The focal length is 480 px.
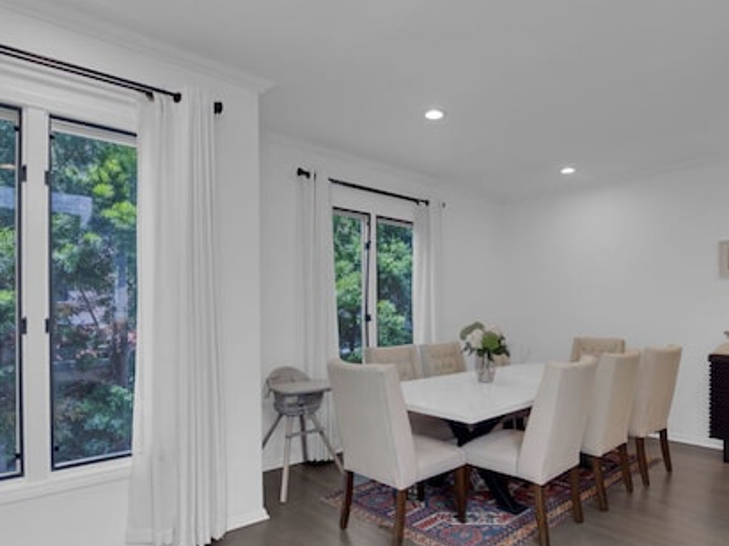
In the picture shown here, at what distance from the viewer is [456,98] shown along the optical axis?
3269 millimetres

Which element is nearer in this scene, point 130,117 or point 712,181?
point 130,117

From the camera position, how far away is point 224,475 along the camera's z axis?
2.67 metres

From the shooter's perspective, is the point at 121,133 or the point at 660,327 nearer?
the point at 121,133

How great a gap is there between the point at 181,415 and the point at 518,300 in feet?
14.6

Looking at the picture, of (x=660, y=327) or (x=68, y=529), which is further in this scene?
(x=660, y=327)

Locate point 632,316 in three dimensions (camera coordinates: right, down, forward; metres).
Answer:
(2.83, 0.46, 4.81)

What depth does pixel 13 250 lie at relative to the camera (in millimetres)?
2445

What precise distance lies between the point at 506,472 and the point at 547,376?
61 cm

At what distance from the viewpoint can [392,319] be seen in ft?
16.0

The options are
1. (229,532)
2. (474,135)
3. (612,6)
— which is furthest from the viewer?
(474,135)

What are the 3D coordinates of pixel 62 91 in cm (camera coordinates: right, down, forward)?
(-148, -89, 256)

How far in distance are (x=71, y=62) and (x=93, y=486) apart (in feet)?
6.93

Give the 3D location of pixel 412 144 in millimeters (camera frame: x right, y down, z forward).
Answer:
(431, -1094, 4198)

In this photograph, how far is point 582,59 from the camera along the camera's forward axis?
270 centimetres

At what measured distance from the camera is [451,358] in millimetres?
4395

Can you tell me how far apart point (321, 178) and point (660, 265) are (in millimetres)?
3470

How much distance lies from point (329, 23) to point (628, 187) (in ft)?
12.8

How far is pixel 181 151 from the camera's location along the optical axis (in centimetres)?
274

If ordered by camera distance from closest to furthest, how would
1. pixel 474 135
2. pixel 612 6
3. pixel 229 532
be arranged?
pixel 612 6 < pixel 229 532 < pixel 474 135

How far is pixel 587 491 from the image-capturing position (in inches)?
126

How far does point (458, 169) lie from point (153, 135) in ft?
9.98

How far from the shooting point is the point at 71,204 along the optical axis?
8.71ft
